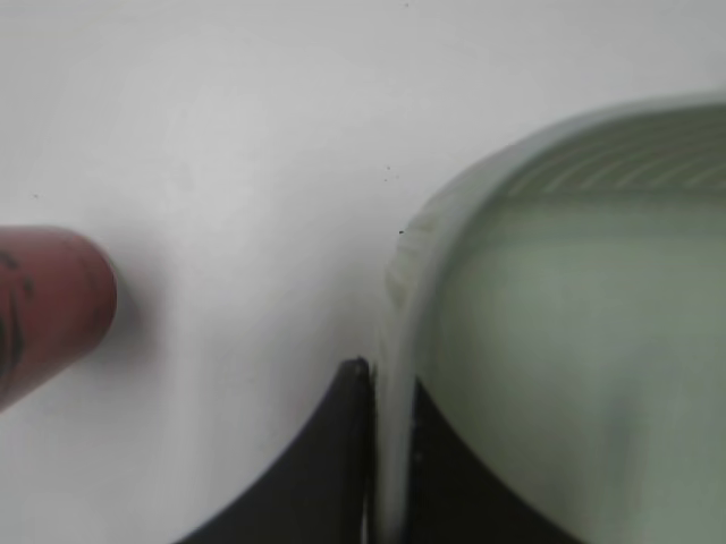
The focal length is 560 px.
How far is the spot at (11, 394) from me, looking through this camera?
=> 142 mm.
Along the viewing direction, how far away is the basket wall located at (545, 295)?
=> 181 mm.
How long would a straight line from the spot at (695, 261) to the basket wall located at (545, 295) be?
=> 53 mm.
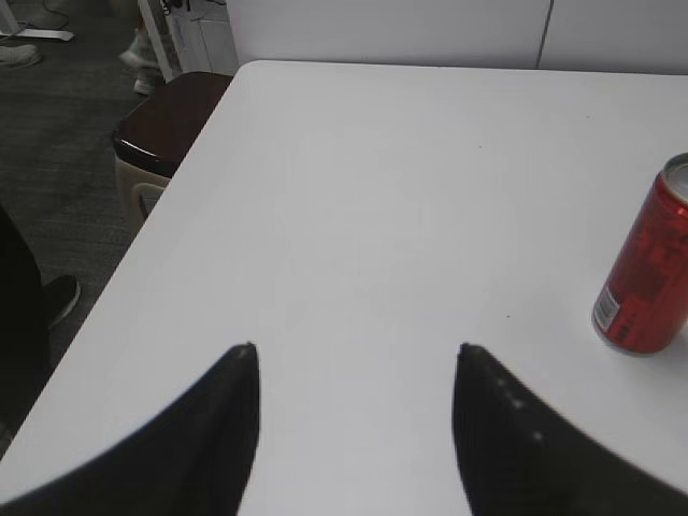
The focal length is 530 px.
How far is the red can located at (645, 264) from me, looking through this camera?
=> 315 mm.
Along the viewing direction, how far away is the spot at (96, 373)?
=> 375 mm.
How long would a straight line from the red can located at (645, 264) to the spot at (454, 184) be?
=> 209 mm.
